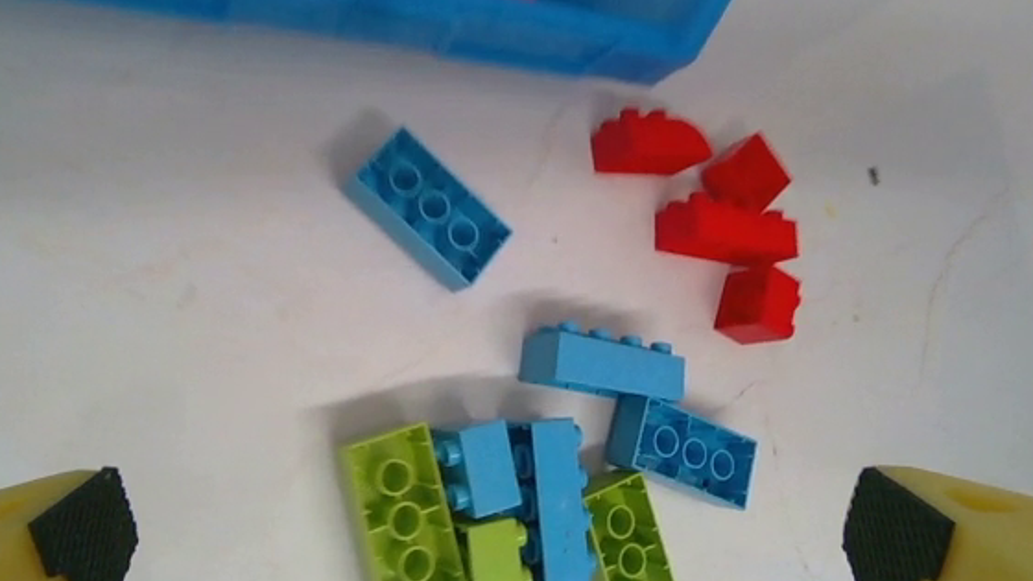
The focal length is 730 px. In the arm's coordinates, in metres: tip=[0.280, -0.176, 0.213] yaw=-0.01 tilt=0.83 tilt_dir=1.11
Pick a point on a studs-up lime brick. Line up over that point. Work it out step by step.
Studs-up lime brick: at (399, 498)
Where the gripper would land: (253, 468)
Offset right in the image ≈ 0.050 m
Offset up in the image ≈ -0.011 m
Image right, in the arm's axes = (cos(yaw), sin(yaw)) = (cos(-0.01), sin(-0.01)) = (1.000, -0.010)
Image up, in the arm's axes = (-sin(yaw), cos(yaw)) = (0.010, 1.000)
Move = offset right * image right + offset up * image up = 0.050 * (1.000, -0.010) + (-0.011) * (0.010, 1.000) = (0.050, -0.011) m
Target = tip + move = (0.280, -0.176) + (0.050, -0.011) = (0.330, -0.187) m
Distance to move = sqrt(0.050^2 + (-0.011)^2) = 0.051 m
Lined up before moving (within 0.02 m)? 0.051 >= 0.02, so no
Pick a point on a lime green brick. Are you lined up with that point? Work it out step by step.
Lime green brick: at (500, 578)
Where the gripper would land: (253, 468)
Offset right in the image ≈ 0.084 m
Offset up in the image ≈ -0.039 m
Image right, in the arm's axes = (cos(yaw), sin(yaw)) = (cos(-0.01), sin(-0.01)) = (1.000, -0.010)
Image up, in the arm's axes = (-sin(yaw), cos(yaw)) = (0.010, 1.000)
Move = offset right * image right + offset up * image up = 0.084 * (1.000, -0.010) + (-0.039) * (0.010, 1.000) = (0.084, -0.040) m
Target = tip + move = (0.280, -0.176) + (0.084, -0.040) = (0.364, -0.216) m
Distance to move = sqrt(0.084^2 + (-0.040)^2) = 0.093 m
Lined up (within 0.02 m)? 0.093 >= 0.02, so no
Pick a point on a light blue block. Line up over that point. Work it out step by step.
Light blue block: at (563, 356)
Where the gripper would land: (253, 468)
Offset right in the image ≈ 0.113 m
Offset up in the image ≈ 0.040 m
Image right, in the arm's axes = (cos(yaw), sin(yaw)) = (cos(-0.01), sin(-0.01)) = (1.000, -0.010)
Image up, in the arm's axes = (-sin(yaw), cos(yaw)) = (0.010, 1.000)
Move = offset right * image right + offset up * image up = 0.113 * (1.000, -0.010) + 0.040 * (0.010, 1.000) = (0.113, 0.039) m
Target = tip + move = (0.280, -0.176) + (0.113, 0.039) = (0.393, -0.137) m
Distance to move = sqrt(0.113^2 + 0.039^2) = 0.120 m
Lined up before moving (within 0.02 m)? 0.120 >= 0.02, so no
